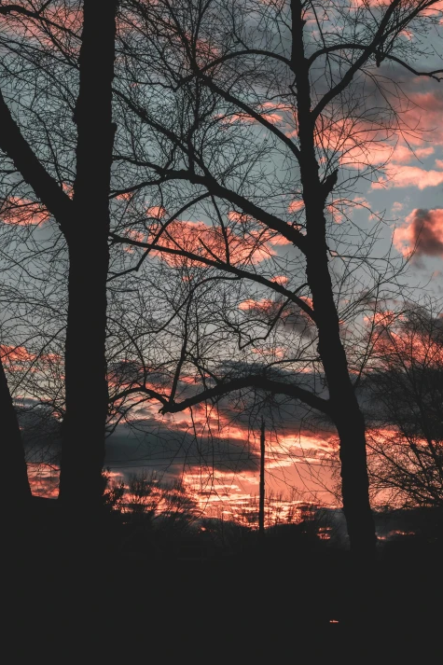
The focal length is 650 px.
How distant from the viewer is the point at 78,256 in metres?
4.22

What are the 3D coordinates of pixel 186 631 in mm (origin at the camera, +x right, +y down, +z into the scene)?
(-918, 7986, 17542)

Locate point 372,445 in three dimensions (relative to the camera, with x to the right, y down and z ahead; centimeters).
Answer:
(443, 330, 1908)

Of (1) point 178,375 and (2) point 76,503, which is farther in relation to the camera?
(1) point 178,375

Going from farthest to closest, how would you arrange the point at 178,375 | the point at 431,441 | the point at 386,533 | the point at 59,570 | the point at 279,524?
the point at 279,524, the point at 386,533, the point at 431,441, the point at 178,375, the point at 59,570

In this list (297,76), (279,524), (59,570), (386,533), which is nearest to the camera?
(59,570)

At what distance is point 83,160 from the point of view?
14.2ft

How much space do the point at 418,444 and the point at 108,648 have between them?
9907mm

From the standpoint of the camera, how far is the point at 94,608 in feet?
12.7

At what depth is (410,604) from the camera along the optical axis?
17604 mm

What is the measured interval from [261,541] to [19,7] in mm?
30969

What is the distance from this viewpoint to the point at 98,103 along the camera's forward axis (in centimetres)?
441

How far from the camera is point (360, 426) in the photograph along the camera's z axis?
7.14 meters

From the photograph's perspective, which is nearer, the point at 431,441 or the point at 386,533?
the point at 431,441

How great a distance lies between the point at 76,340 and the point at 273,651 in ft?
49.0

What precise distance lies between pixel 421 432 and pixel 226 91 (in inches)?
567

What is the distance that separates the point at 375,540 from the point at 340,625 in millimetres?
11021

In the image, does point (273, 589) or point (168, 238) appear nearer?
point (168, 238)

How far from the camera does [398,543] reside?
22.5m

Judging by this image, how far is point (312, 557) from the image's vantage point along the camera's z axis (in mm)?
22954

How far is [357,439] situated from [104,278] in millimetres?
3888

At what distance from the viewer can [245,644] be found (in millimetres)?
17196

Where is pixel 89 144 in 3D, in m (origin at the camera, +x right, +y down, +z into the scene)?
(-0.88, -1.26, 4.35)
